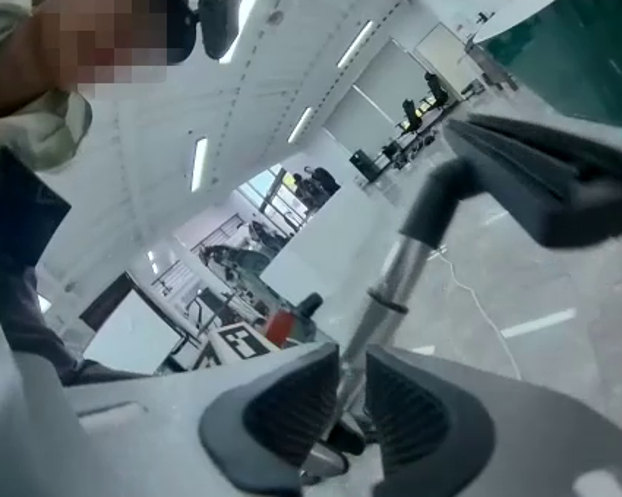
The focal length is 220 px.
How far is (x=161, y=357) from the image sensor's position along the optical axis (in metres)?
2.519

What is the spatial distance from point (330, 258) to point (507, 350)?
169.0 centimetres

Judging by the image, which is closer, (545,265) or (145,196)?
(545,265)

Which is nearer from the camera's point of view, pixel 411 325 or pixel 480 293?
pixel 480 293

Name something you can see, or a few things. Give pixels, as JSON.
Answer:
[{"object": "green bin", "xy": [596, 37]}]

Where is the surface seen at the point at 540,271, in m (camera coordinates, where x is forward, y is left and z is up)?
(0.410, -0.621, -0.074)

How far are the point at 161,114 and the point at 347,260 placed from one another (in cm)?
298.8

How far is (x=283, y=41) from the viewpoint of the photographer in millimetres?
2766

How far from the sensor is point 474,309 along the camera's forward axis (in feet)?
1.823

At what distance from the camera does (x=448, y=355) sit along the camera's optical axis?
52.9cm

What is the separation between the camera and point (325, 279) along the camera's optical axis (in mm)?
1923

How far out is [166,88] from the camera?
211.7 cm

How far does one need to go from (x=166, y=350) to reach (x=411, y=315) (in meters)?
3.065

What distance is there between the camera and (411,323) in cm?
77.7

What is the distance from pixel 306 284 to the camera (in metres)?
2.040

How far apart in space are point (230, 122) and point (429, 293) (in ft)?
14.259

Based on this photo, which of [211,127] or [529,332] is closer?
[529,332]

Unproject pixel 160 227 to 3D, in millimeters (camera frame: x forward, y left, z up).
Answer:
(4295, 3168, 405)
